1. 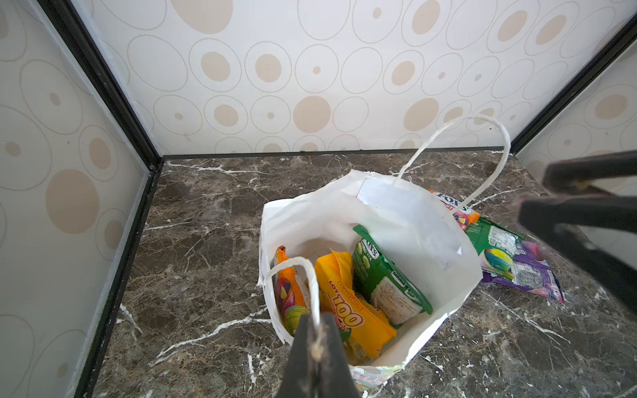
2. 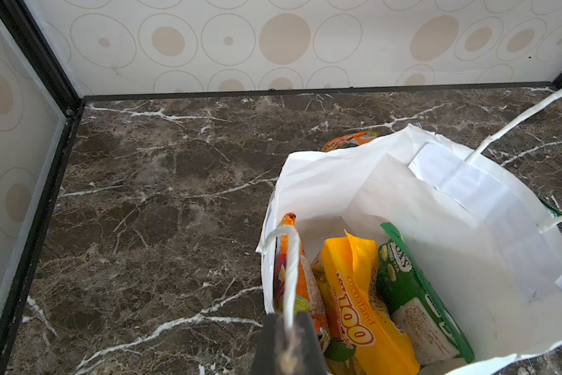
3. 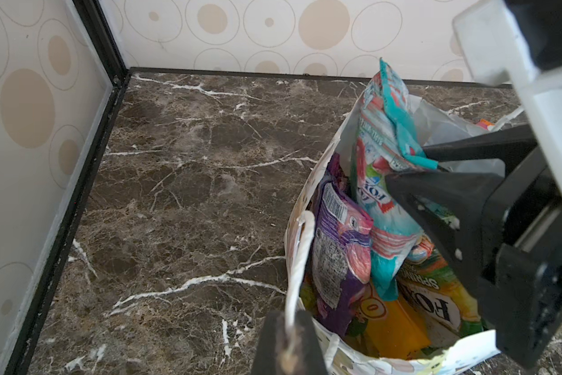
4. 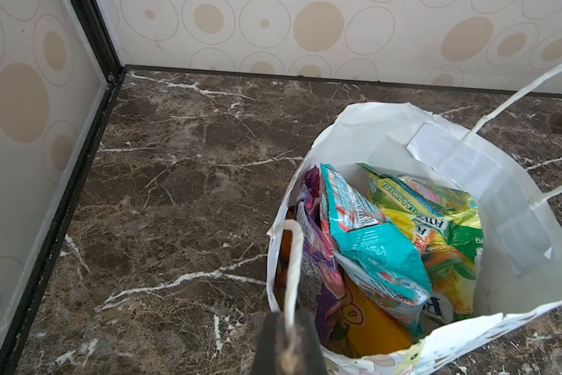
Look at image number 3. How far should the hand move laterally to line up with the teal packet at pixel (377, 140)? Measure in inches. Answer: right by 2.6
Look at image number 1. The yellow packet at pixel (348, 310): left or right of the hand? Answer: right
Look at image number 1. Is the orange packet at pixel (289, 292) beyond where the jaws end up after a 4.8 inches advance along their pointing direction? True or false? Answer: true
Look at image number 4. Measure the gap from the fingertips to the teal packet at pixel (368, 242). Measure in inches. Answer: 6.2
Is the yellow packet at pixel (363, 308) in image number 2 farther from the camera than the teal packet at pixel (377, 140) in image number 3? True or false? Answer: true
